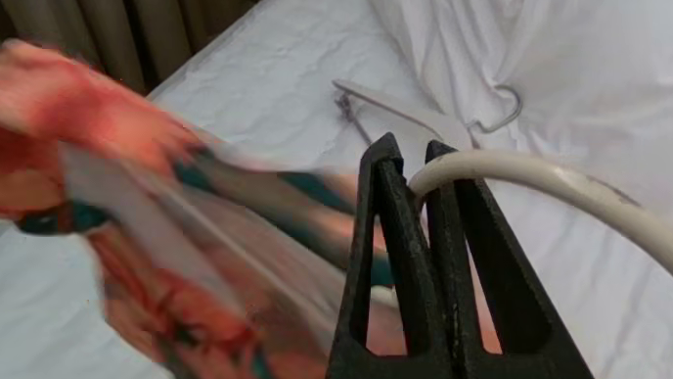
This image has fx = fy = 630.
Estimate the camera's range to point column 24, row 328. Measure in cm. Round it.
85 centimetres
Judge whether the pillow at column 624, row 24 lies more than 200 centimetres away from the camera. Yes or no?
No
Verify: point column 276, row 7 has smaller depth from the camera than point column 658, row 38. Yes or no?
No
